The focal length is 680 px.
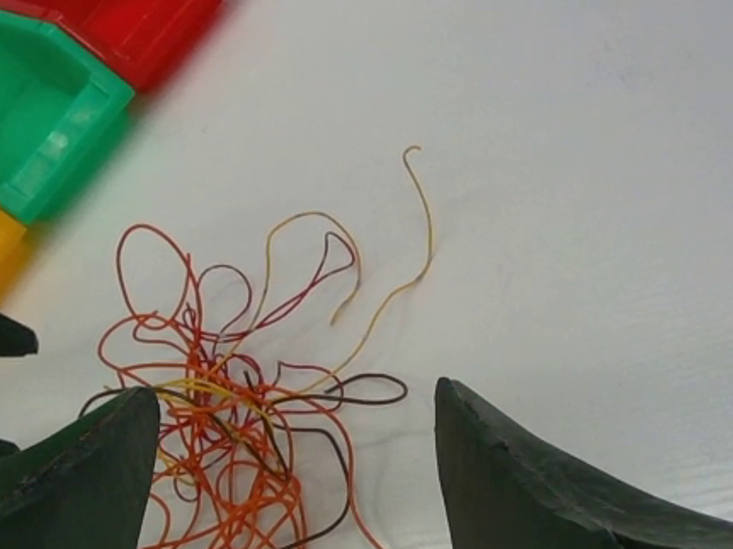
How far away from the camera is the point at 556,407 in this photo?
0.28m

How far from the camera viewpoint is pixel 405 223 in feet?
1.17

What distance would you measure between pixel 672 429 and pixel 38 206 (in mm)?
398

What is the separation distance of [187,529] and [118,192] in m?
0.25

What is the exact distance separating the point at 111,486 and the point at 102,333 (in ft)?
1.03

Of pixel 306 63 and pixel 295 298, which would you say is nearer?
pixel 295 298

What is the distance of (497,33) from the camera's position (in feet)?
1.31

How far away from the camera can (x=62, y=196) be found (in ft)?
1.59

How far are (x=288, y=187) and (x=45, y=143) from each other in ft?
0.59

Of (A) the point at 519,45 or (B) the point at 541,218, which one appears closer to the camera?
(B) the point at 541,218

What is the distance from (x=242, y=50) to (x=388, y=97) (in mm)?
141

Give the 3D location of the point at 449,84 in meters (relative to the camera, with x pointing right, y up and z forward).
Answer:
(0.047, 0.108, 0.393)

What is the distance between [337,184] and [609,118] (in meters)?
0.14

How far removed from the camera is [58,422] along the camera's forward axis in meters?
0.38

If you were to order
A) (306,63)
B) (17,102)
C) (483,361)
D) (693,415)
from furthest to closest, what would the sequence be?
(17,102), (306,63), (483,361), (693,415)

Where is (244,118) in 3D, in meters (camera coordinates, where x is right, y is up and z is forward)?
(-0.082, 0.104, 0.448)

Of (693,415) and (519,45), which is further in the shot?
(519,45)

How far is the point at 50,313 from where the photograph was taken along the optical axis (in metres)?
0.43

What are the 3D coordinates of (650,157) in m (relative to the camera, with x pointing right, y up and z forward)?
(0.131, 0.054, 0.323)

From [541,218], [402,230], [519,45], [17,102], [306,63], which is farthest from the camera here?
[17,102]

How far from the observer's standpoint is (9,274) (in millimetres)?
464

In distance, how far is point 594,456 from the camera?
26.6 centimetres

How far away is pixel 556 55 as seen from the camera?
37.5 centimetres
